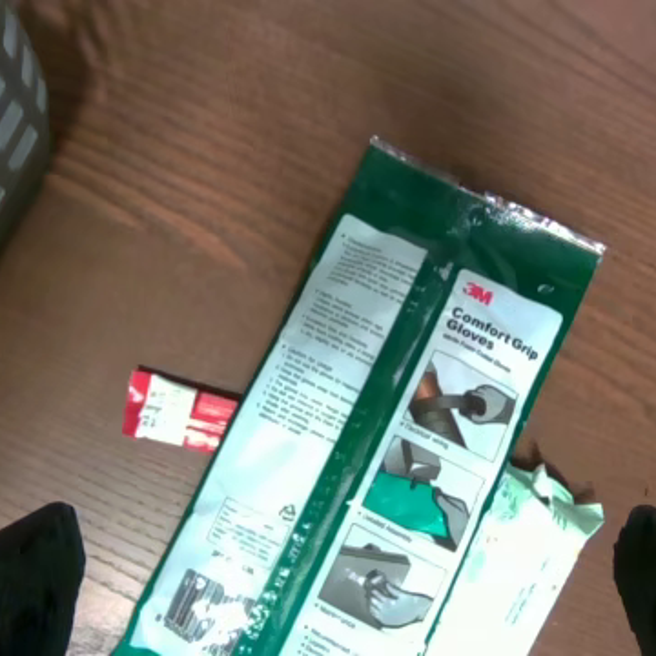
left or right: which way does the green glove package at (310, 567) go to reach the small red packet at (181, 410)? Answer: left
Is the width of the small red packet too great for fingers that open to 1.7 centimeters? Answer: yes
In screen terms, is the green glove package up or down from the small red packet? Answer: down
